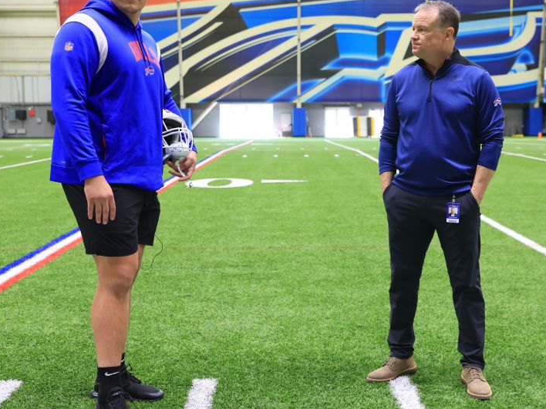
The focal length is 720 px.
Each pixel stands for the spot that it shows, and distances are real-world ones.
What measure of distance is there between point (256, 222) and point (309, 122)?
38.8 metres

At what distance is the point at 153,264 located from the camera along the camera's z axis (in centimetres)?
614

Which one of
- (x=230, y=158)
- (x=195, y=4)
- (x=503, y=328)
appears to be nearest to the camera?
(x=503, y=328)

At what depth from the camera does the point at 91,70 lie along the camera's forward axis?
9.26 feet

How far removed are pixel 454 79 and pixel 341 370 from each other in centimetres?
151

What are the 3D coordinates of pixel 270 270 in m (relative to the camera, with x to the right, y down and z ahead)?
(-0.02, 0.54, 5.90)

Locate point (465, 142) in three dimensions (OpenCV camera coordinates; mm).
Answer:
(900, -289, 3274)

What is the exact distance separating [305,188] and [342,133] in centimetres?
3462

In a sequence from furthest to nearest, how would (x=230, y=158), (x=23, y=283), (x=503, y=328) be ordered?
(x=230, y=158)
(x=23, y=283)
(x=503, y=328)

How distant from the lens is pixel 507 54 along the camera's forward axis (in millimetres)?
43490

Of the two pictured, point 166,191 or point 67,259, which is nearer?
point 67,259

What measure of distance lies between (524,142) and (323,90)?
50.2ft

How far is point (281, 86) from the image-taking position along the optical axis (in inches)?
1754

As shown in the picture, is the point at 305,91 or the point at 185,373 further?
the point at 305,91

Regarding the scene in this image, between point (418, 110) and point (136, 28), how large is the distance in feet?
4.31

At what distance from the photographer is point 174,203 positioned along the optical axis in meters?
10.2

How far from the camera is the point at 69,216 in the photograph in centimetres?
901

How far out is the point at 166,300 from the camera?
16.4ft

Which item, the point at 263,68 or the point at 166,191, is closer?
the point at 166,191

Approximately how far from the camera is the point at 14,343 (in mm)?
4067

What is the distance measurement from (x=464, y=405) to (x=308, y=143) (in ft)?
97.3

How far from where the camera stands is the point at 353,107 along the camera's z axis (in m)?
46.2

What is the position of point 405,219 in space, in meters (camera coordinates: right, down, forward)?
(0.64, 0.08, 3.42)
